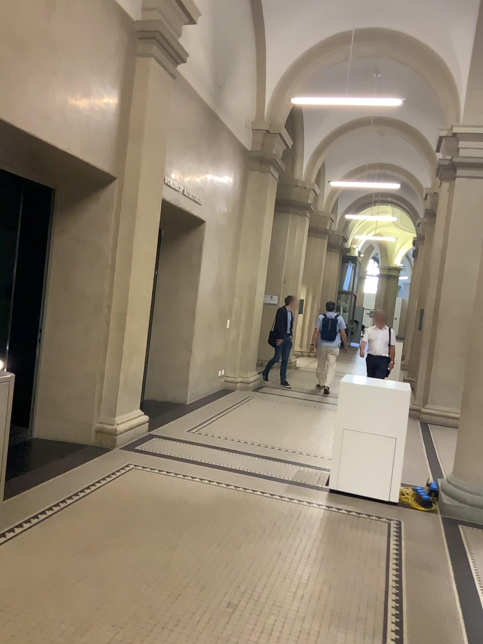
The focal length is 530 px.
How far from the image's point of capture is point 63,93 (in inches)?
173

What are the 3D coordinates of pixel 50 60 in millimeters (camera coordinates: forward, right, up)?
(4168, -1483, 1984)

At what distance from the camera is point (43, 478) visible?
13.9 ft

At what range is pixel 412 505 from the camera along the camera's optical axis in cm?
454

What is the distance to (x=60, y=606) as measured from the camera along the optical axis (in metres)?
2.62

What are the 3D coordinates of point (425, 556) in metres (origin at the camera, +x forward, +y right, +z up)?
(3.60, 1.24, -1.62)

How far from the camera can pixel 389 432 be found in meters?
4.63

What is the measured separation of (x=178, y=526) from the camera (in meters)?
3.68

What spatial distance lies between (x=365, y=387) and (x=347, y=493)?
0.93m

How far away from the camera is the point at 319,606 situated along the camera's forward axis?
288cm

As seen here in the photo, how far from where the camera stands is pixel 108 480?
14.3ft

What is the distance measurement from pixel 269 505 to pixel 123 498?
114 centimetres

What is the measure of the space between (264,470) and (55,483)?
1847mm

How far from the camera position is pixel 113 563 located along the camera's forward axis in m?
3.07

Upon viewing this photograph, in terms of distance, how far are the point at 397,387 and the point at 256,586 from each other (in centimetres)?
228

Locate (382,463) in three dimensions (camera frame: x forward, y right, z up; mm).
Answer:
(4672, 1239, -1292)

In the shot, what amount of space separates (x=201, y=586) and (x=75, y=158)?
3.55m
